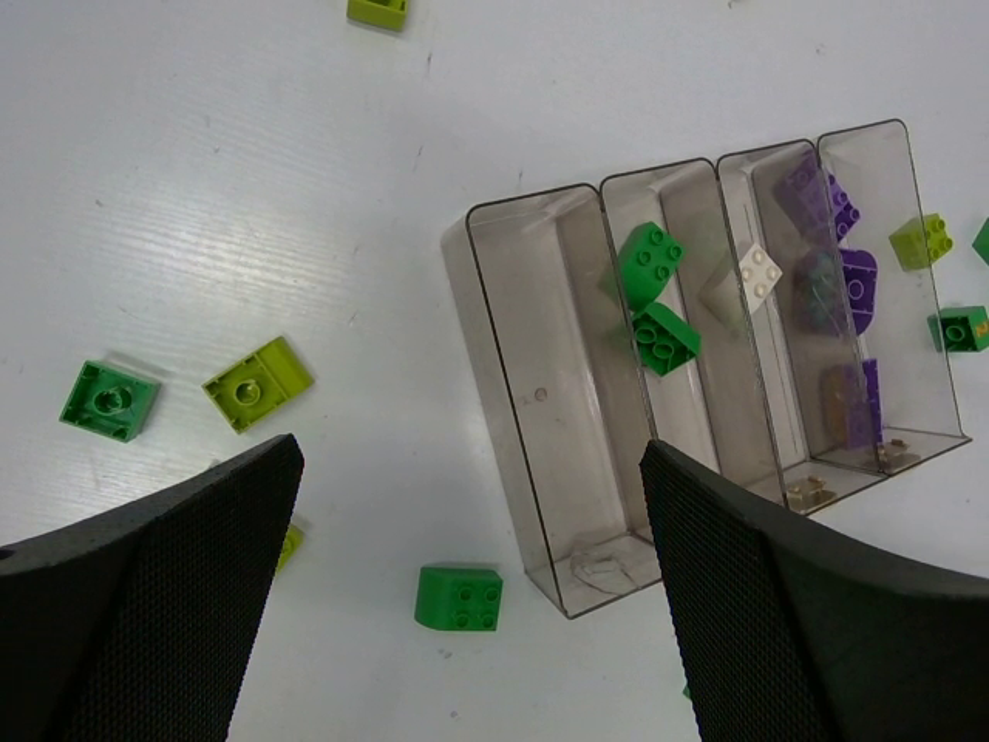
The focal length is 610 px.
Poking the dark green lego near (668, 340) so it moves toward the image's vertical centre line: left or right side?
right
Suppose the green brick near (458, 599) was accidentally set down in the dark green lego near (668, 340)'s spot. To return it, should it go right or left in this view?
left
